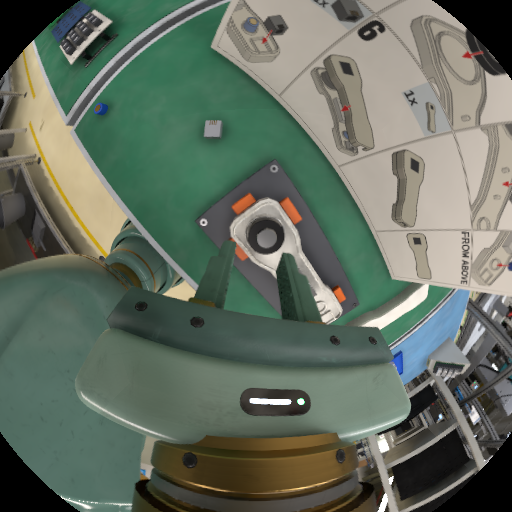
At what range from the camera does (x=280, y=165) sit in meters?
0.177

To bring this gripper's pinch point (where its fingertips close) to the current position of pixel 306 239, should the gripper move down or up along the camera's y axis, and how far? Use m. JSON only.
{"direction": "up", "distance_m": 0.020}

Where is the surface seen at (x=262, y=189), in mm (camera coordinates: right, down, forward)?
(7, -69, 186)

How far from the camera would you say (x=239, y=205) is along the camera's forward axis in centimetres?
18.5

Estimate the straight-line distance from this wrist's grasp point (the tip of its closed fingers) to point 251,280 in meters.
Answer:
0.085

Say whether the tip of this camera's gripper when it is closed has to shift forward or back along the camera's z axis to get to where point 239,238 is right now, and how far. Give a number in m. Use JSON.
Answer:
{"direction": "forward", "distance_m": 0.038}

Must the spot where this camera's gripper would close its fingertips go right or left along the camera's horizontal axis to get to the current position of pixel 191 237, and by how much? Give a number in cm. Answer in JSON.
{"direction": "left", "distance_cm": 7.9}

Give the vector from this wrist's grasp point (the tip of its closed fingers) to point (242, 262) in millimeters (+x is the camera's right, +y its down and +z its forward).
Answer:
(-17, 7, 68)

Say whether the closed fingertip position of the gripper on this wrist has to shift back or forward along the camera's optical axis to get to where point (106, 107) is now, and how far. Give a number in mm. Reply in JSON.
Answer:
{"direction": "back", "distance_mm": 25}

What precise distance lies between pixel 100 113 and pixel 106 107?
0.43 inches

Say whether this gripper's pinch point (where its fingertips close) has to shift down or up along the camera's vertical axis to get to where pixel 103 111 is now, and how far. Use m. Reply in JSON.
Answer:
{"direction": "up", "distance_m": 0.184}

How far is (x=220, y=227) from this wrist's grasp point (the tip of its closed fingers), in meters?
0.071

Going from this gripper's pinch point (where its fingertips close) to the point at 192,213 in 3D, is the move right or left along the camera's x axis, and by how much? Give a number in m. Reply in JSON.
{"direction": "left", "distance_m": 0.074}

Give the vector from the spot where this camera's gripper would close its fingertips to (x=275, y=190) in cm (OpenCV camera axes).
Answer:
(2.0, -7.0, 3.4)

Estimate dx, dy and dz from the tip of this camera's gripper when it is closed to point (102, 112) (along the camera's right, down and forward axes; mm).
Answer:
(-195, -182, -25)

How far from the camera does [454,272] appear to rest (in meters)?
0.140

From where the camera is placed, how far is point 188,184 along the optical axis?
190 mm

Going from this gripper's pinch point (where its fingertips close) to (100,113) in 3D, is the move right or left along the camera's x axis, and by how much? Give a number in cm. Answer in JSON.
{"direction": "left", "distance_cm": 19.7}
